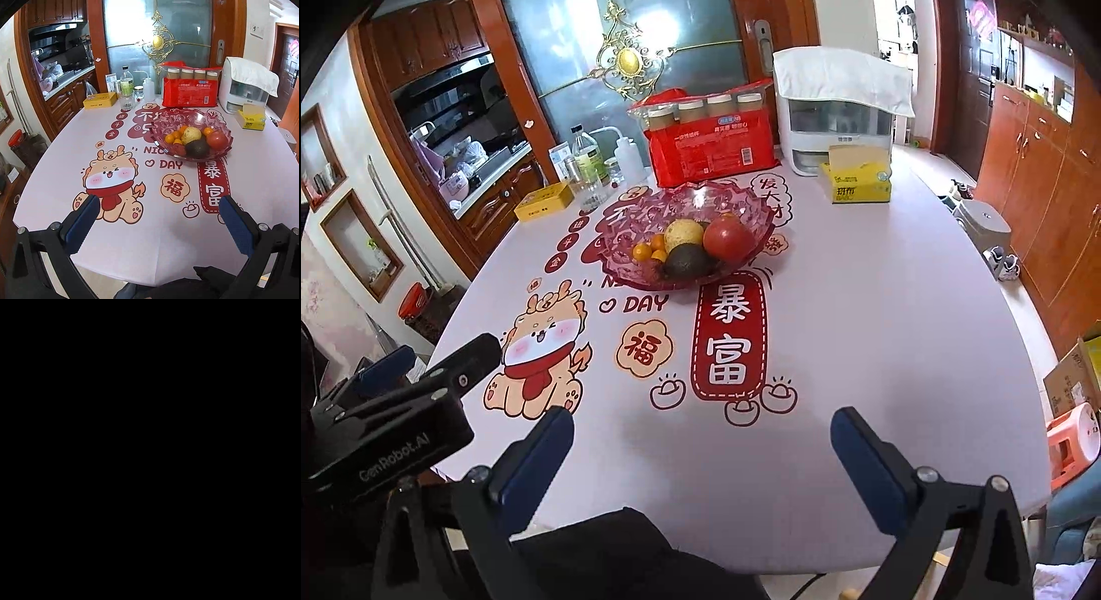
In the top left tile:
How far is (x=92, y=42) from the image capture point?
2.008 ft

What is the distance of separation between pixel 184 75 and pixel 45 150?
1.610 metres

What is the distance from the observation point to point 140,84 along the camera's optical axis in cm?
77.1

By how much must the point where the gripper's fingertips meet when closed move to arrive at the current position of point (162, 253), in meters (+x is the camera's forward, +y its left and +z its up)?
(0.123, -0.019, -0.191)

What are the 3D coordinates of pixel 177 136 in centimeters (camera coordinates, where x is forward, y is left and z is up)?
(47.3, -9.7, 4.5)

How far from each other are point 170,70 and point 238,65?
322mm

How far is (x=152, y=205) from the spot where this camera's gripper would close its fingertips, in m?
0.236

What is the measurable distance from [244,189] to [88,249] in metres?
0.462

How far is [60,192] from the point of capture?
0.375 meters

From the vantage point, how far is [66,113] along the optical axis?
4.873ft

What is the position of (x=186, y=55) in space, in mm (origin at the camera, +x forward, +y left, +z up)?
(655, -199, 535)

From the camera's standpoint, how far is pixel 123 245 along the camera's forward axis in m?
0.269

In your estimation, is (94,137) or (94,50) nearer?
(94,137)

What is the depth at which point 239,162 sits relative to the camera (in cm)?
41.8

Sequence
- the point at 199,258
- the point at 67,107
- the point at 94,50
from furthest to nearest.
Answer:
1. the point at 67,107
2. the point at 94,50
3. the point at 199,258

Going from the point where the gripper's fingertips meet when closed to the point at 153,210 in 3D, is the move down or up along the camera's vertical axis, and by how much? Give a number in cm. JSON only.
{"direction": "down", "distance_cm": 11.1}

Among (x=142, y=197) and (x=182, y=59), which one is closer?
(x=142, y=197)

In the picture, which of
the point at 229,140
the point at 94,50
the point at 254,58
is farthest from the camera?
the point at 94,50

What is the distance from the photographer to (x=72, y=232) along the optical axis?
0.211 feet

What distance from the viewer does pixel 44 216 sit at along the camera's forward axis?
1.020 ft

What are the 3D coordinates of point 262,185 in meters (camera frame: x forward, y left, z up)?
(0.340, -0.365, -0.115)

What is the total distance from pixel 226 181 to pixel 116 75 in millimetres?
827

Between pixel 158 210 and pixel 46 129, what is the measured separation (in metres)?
1.431

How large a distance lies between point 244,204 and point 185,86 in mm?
546

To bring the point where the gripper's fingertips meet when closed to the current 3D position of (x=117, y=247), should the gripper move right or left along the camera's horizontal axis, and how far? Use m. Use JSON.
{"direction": "left", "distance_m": 0.085}

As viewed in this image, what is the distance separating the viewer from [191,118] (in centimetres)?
53.5
